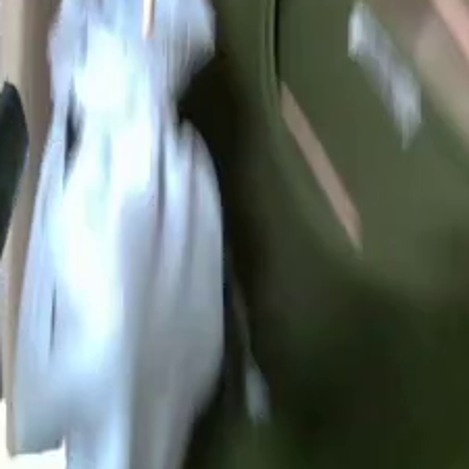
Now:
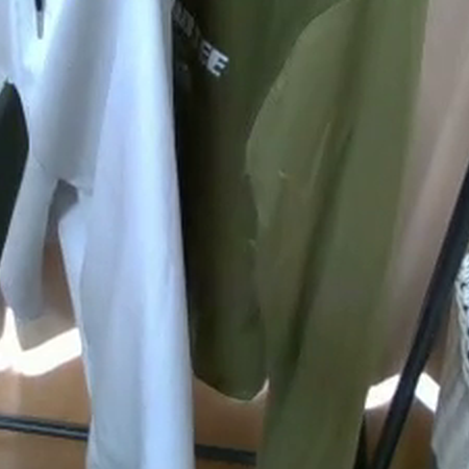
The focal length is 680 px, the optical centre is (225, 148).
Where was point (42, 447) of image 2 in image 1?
out of view
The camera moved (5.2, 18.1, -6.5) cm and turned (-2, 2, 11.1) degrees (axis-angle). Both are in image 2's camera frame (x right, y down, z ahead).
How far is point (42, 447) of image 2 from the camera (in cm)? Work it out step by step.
Same point in image 1: out of view, so can't triangulate
Estimated depth: about 101.0 cm
